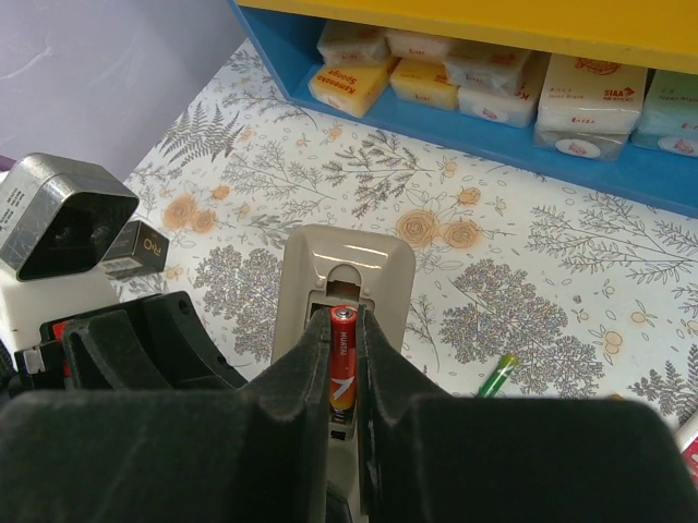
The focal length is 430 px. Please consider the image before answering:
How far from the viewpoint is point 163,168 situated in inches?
21.17

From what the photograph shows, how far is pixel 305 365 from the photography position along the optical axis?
96 mm

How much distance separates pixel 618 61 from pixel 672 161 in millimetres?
136

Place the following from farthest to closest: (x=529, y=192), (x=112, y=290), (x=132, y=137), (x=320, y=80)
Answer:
1. (x=132, y=137)
2. (x=320, y=80)
3. (x=529, y=192)
4. (x=112, y=290)

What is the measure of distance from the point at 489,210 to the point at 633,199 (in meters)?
0.11

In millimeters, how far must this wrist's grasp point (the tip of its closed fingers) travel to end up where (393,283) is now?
21

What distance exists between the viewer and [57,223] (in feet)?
0.48

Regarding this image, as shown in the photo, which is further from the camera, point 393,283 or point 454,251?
point 454,251

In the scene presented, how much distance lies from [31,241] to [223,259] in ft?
1.00

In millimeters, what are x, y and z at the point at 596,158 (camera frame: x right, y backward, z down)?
(203, -350, -89)

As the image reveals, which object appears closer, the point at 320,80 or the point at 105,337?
the point at 105,337

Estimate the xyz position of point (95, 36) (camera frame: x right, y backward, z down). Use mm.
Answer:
(-291, -484, -263)

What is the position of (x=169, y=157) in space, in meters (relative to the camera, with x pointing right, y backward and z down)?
(-0.229, -0.542, -0.138)

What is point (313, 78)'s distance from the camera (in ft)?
1.51

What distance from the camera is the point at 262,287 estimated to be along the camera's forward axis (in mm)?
419

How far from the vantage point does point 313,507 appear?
68 mm

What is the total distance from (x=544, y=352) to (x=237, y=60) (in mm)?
527

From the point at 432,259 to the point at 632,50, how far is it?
200 millimetres

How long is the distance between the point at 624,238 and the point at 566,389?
0.13 m

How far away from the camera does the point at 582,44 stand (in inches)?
9.85

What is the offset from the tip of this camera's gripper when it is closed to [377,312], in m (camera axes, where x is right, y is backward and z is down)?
(0.011, -0.001, -0.003)

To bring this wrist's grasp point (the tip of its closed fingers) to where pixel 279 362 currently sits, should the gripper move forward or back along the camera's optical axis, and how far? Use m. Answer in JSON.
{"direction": "back", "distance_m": 0.051}

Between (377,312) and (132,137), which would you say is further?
(132,137)

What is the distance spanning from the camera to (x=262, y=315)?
0.41 meters

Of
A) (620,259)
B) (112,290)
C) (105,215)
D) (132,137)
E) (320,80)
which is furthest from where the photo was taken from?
(132,137)

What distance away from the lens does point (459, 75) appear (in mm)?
379

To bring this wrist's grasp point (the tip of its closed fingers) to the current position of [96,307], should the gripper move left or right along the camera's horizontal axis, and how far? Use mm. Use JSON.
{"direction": "left", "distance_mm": 106}
